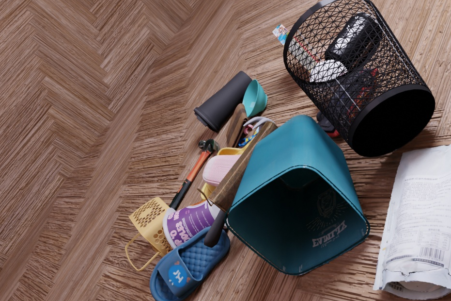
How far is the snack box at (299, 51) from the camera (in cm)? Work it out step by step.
Edge pixels: (277, 25), (315, 65)
Physical size across the line of sight ≈ 15.6 cm
Apparent size = √((315 − 277)² + (65 − 25)²) = 55 px
Focal length ≈ 440 px
Distance = focal length × physical size / apparent size = 440 × 15.6 / 55 = 124.8 cm
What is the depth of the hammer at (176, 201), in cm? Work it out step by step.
Edge pixels: (215, 140), (169, 206)
Physical size across the line of sight ≈ 24.4 cm
Apparent size = √((215 − 169)² + (206 − 140)²) = 80 px
Distance = focal length × physical size / apparent size = 440 × 24.4 / 80 = 134.2 cm
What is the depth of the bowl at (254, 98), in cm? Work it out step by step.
Edge pixels: (254, 79), (254, 116)
Physical size across the line of sight ≈ 11.1 cm
Apparent size = 116 − 79 = 37 px
Distance = focal length × physical size / apparent size = 440 × 11.1 / 37 = 132.0 cm
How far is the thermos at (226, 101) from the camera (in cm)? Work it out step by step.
Edge pixels: (249, 76), (202, 124)
Physical size across the line of sight ≈ 22.2 cm
Apparent size = √((249 − 202)² + (124 − 76)²) = 67 px
Distance = focal length × physical size / apparent size = 440 × 22.2 / 67 = 145.8 cm
